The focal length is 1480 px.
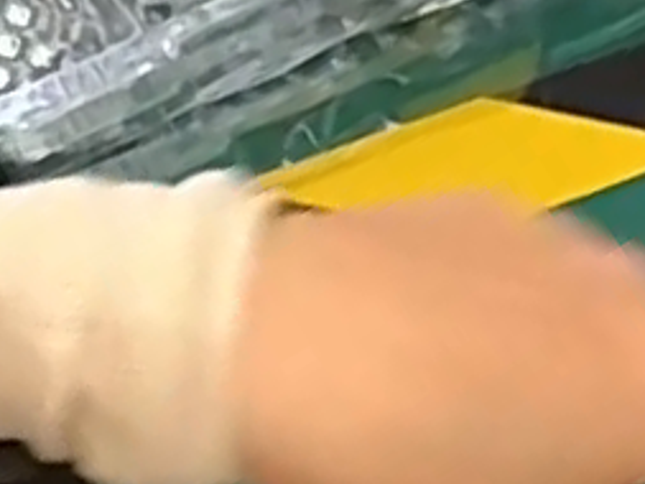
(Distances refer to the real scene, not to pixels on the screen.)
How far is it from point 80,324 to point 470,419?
0.06 m

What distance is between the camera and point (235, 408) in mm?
224

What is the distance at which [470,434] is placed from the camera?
232mm

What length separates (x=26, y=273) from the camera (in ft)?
0.75

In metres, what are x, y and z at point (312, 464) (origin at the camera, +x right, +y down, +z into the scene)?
(-0.002, 0.034, 0.231)

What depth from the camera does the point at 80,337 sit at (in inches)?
8.77

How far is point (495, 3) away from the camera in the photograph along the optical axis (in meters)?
0.42

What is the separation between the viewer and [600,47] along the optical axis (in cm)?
43.7

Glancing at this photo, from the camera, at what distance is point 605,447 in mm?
243

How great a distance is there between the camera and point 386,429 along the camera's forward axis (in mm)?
229

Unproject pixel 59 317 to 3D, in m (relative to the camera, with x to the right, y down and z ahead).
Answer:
(-0.040, 0.011, 0.224)

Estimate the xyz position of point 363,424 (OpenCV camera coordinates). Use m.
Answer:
(0.006, 0.027, 0.228)

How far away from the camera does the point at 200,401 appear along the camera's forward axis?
224mm
